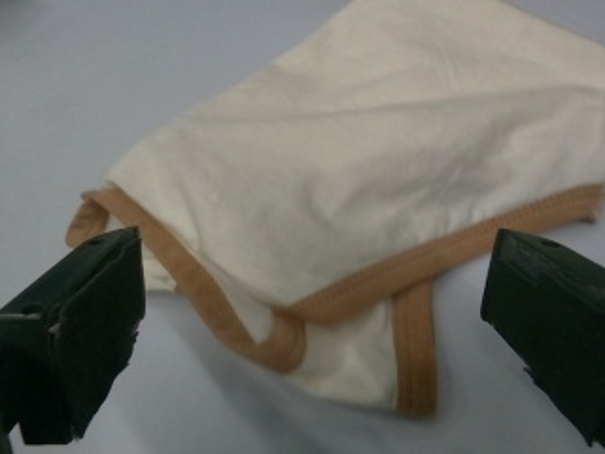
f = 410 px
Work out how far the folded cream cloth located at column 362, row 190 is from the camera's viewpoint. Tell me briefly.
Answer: That's 17.8 centimeters.
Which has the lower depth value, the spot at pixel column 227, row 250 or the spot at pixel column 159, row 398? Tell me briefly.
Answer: The spot at pixel column 159, row 398 is nearer the lens.
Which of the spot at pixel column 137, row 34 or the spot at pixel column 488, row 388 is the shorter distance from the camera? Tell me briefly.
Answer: The spot at pixel column 488, row 388 is the nearer one.
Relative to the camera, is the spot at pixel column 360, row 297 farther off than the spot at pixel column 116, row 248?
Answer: Yes.
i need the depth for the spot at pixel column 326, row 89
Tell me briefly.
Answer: It's about 22.5 centimeters away.
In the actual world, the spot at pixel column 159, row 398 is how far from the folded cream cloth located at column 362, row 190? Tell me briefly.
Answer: That's roughly 11.2 centimeters.
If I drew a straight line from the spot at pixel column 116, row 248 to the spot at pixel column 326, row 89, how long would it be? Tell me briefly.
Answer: approx 17.2 centimeters
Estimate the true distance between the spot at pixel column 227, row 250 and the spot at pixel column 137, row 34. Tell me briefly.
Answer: Just about 20.4 centimeters.
